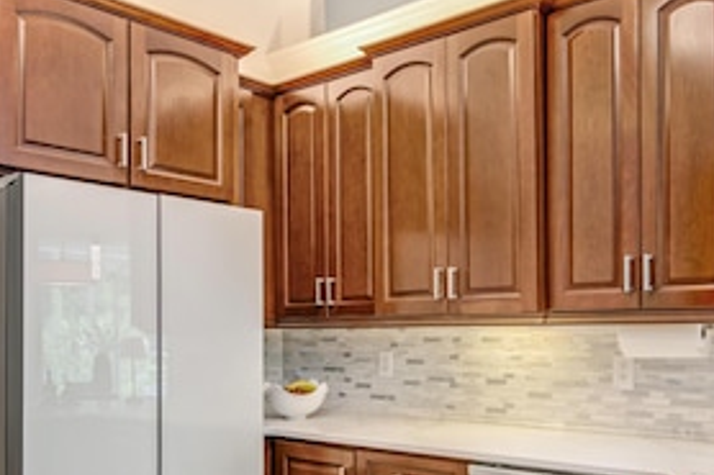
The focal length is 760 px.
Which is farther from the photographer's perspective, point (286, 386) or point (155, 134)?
point (286, 386)

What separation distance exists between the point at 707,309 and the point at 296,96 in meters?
2.12

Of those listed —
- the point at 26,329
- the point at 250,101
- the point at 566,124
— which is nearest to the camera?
the point at 26,329

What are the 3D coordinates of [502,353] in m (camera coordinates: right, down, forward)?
(0.63, 0.51, 3.22)

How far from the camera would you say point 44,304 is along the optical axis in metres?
2.33

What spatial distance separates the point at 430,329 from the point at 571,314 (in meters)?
0.97

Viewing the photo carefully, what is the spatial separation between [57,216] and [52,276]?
0.18 metres

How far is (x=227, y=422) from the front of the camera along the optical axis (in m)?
2.77

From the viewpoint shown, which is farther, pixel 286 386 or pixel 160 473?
pixel 286 386

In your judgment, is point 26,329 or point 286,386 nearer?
point 26,329

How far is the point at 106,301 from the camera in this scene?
2.48 meters

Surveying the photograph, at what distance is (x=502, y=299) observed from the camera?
277 cm

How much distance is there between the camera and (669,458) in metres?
2.23

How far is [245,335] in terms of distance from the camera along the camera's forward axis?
2.86 m

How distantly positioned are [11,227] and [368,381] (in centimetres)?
188

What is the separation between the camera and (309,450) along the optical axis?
2968mm

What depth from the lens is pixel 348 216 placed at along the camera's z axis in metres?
3.37

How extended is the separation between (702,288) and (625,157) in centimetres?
51

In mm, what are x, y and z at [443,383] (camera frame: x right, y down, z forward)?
(400, 679, 3416)

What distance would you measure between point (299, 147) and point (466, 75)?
0.97 meters

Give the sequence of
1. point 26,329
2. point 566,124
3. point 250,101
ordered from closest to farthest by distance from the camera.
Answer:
point 26,329, point 566,124, point 250,101

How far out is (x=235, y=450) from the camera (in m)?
2.78

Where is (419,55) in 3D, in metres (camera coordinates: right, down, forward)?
(0.26, -0.69, 3.14)
